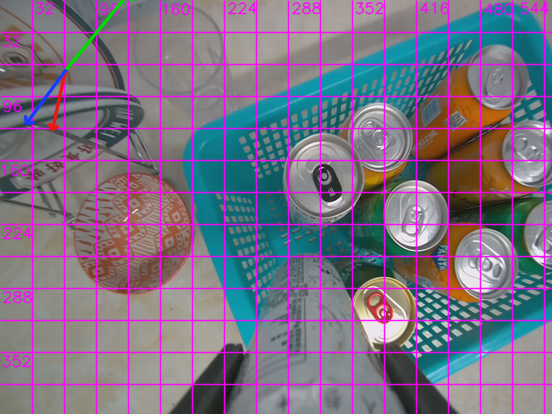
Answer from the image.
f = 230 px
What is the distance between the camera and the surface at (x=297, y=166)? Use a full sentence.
From the lens, the surface at (x=297, y=166) is about 6.2 inches away.

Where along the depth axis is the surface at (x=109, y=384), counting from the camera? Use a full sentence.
From where the picture was taken, the surface at (x=109, y=384) is about 11.6 inches away.

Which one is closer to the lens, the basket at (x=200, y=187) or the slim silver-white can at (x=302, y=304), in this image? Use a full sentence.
Comparing the basket at (x=200, y=187) with the slim silver-white can at (x=302, y=304), the nearer to the camera is the slim silver-white can.

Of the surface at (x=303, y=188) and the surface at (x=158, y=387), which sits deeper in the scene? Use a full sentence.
Between the surface at (x=303, y=188) and the surface at (x=158, y=387), the greater distance from the camera belongs to the surface at (x=158, y=387).

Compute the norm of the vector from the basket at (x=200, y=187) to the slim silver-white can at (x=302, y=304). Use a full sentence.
The segment joining the basket at (x=200, y=187) and the slim silver-white can at (x=302, y=304) has a length of 5.5 inches.

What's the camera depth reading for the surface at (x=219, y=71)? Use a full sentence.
The range from the camera to the surface at (x=219, y=71) is 9.1 inches.

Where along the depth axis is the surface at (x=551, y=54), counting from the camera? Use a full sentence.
Along the camera's viewing axis, the surface at (x=551, y=54) is 7.4 inches out.

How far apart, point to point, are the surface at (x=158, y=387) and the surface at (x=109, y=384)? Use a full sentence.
The real-world distance between the surface at (x=158, y=387) and the surface at (x=109, y=384) is approximately 2.2 inches.

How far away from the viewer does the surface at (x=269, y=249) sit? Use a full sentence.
In this image, the depth of the surface at (x=269, y=249) is roughly 11.0 inches.

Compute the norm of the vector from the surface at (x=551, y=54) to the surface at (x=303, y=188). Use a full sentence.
The surface at (x=551, y=54) and the surface at (x=303, y=188) sit about 10.4 inches from each other.

